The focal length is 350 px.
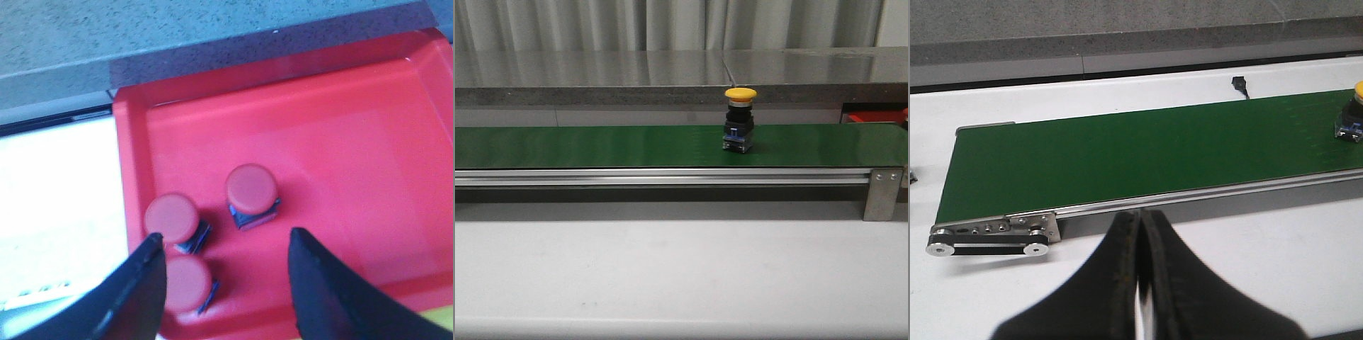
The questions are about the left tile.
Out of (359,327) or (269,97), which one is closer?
(359,327)

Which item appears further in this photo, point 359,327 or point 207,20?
point 207,20

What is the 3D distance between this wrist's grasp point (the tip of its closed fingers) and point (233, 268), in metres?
0.19

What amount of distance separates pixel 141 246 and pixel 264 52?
0.792ft

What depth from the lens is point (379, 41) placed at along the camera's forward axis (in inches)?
13.10

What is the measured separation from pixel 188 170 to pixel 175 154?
2.1 cm

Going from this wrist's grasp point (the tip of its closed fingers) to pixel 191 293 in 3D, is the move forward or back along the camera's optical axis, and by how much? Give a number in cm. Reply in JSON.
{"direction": "forward", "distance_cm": 10.7}

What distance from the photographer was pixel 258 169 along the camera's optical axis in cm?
25.2

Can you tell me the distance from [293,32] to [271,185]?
0.13 meters

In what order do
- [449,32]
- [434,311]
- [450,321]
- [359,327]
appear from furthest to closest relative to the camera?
[449,32] > [450,321] > [434,311] > [359,327]

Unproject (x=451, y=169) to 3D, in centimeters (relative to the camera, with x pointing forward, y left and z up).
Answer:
(32.2, -20.8, -0.6)

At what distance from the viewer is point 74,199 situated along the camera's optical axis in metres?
0.34

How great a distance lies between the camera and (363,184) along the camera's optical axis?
1.054 feet

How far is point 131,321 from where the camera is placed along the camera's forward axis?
74mm

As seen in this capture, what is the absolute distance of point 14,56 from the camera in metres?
0.28

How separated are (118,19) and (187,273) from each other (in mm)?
208

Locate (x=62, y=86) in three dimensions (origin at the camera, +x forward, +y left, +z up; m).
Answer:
(0.296, 0.136, 0.063)

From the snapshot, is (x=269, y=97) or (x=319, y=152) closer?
(x=319, y=152)

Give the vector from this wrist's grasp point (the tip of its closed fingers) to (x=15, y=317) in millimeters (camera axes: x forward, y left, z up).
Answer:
(114, 141, -71)

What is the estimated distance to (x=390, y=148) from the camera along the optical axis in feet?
1.09

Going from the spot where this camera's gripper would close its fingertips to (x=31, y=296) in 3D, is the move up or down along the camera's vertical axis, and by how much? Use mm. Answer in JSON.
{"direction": "down", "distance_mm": 59}

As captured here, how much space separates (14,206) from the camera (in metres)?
0.34

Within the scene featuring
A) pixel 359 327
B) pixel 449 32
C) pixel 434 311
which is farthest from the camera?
pixel 449 32

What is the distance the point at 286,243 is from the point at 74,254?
190mm

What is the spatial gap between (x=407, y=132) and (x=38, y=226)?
14.25 inches

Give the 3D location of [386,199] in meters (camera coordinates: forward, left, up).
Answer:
(0.315, -0.146, -0.034)

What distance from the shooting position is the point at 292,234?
109 millimetres
